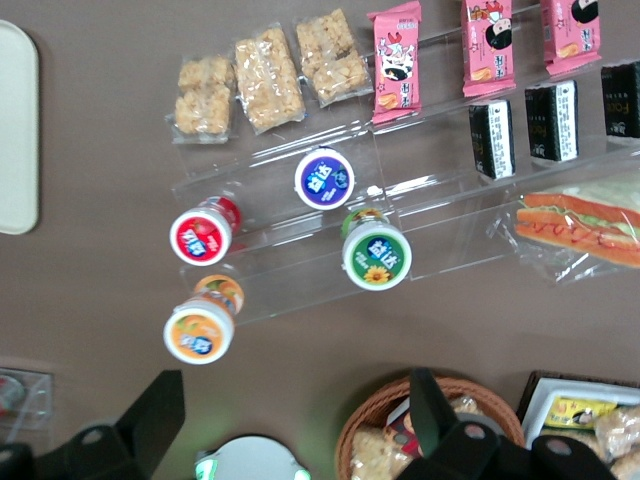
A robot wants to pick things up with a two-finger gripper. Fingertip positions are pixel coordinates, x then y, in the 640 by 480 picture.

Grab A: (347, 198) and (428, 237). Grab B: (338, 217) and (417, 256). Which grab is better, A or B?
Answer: B

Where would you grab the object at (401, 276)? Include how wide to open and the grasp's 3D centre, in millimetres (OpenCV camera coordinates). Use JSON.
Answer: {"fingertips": [[331, 265], [412, 228]], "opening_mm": 77, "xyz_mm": [41, 6, 339]}

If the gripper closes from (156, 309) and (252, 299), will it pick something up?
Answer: Yes

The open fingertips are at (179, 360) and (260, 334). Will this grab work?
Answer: No

